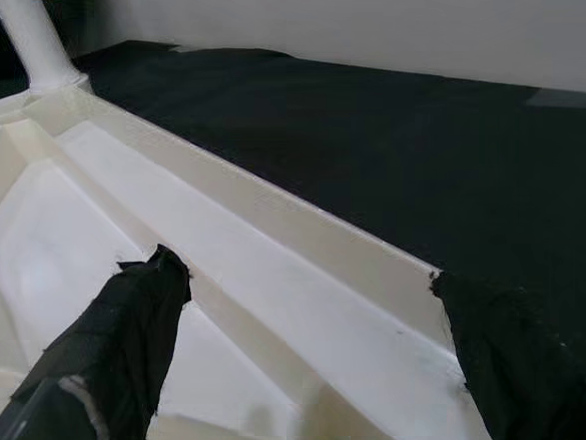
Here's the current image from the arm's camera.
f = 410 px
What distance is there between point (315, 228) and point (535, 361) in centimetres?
13.5 cm

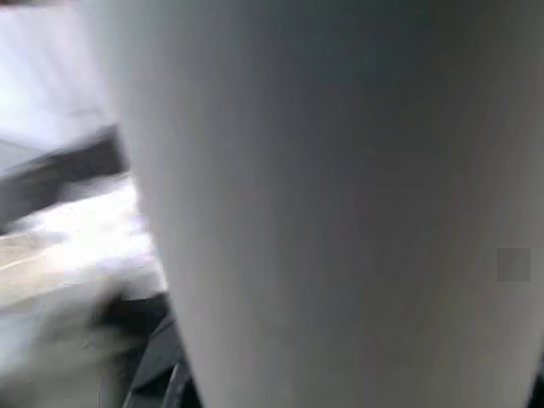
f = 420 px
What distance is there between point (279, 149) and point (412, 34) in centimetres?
1.5 cm

